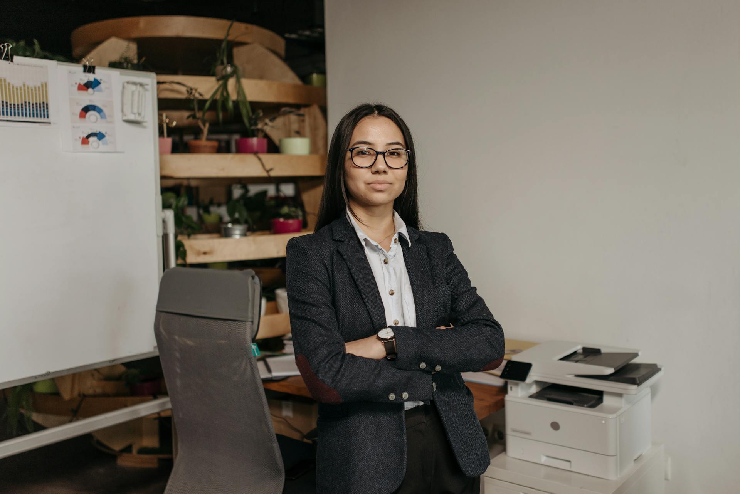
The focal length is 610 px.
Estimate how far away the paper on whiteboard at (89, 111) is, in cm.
228.3
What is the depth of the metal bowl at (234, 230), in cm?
303.7
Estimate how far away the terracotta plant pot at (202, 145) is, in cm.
305.5
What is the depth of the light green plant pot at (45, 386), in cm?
309.8
